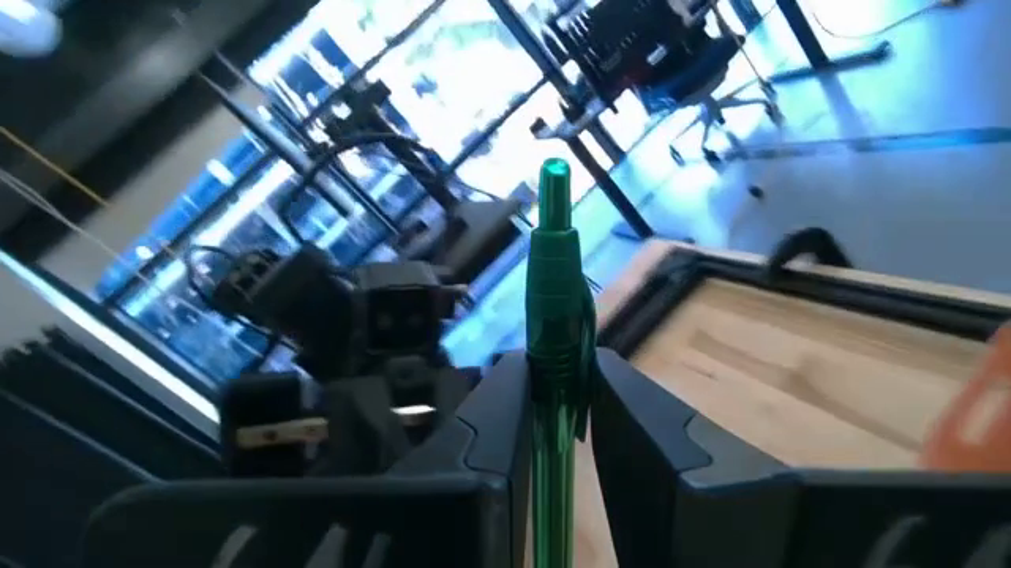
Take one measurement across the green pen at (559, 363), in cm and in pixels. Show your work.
Real size: about 1.3 cm
Opposite edges: (528, 364), (595, 362)
Apparent size = sqrt((595 - 528)^2 + (364 - 362)^2) = 67 px
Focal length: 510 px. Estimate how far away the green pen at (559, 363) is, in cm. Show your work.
Depth = focal length * real size / apparent size = 510 * 1.3 / 67 = 9.9 cm
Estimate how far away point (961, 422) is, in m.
0.259
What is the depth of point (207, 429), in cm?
295.0
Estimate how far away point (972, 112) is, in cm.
179.4
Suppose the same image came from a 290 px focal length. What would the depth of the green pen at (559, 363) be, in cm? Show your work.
Depth = focal length * real size / apparent size = 290 * 1.3 / 67 = 5.6 cm
